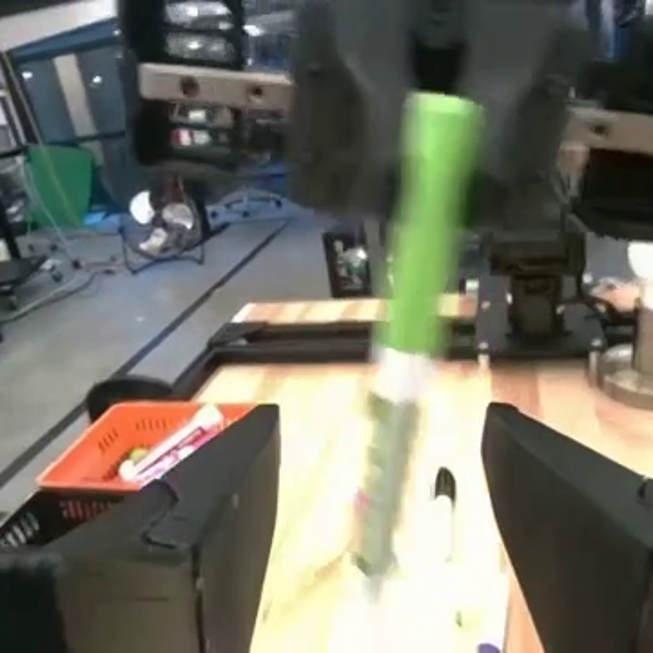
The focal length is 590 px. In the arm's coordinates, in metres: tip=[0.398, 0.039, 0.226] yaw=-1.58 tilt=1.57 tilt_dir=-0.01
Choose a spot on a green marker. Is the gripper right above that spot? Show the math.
Green marker: pixel (443, 116)
Where the gripper would land: below the image
Offset right in the image ~ 0.020 m
Offset up in the image ~ 0.012 m
Image right, in the arm's axes = (cos(yaw), sin(yaw)) = (cos(-1.58), sin(-1.58)) = (-0.009, -1.000)
Image up, in the arm's axes = (-sin(yaw), cos(yaw)) = (1.000, -0.009)
Move = offset right * image right + offset up * image up = 0.020 * (-0.009, -1.000) + 0.012 * (1.000, -0.009) = (0.012, -0.020) m
New position = tip + move = (0.398, 0.039) + (0.012, -0.020) = (0.410, 0.019) m
Distance to move = sqrt(0.012**2 + (-0.020)**2) = 0.023 m
Lined up (within 0.02 m)? 0.023 >= 0.02, so no
